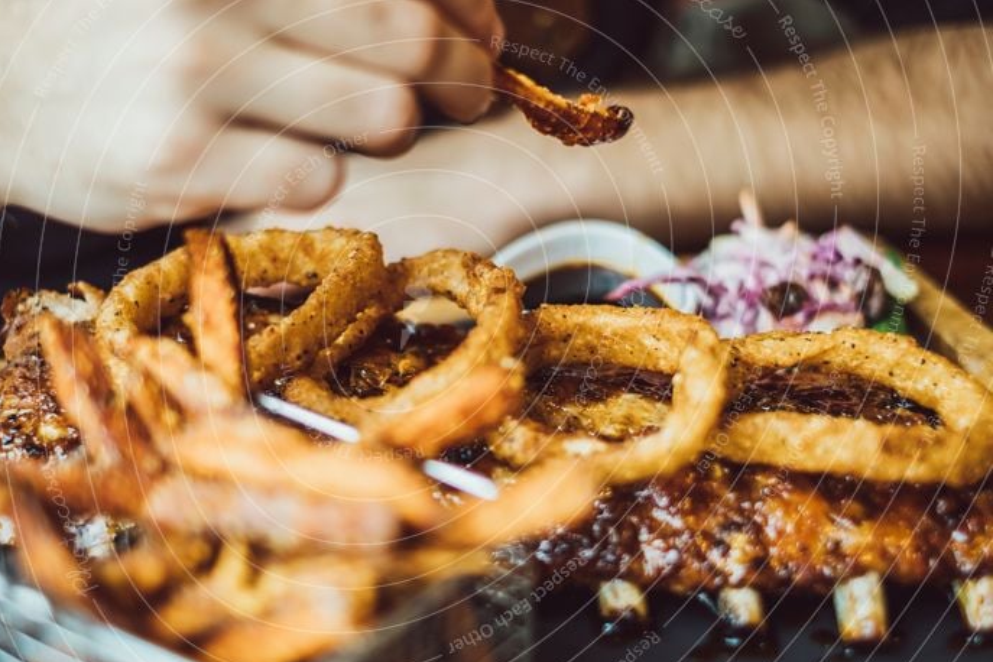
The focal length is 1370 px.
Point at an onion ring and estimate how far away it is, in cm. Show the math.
Position in the image: (255, 266)
Opposite edges: (99, 318), (385, 278)
Apparent size = sqrt((385 - 99)^2 + (318 - 278)^2) = 289 px
Physical size ≈ 8.1 cm
Distance from the camera = focal length * physical size / apparent size = 1370 * 8.1 / 289 = 38.4 cm
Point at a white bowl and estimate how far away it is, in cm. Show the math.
Position in the image: (594, 252)
Opposite edges: (500, 249), (691, 288)
Apparent size = sqrt((691 - 500)^2 + (288 - 249)^2) = 195 px
Physical size ≈ 5.8 cm
Distance from the camera = focal length * physical size / apparent size = 1370 * 5.8 / 195 = 40.7 cm
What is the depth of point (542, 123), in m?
0.399
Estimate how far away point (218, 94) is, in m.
0.393
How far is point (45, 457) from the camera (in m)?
0.369
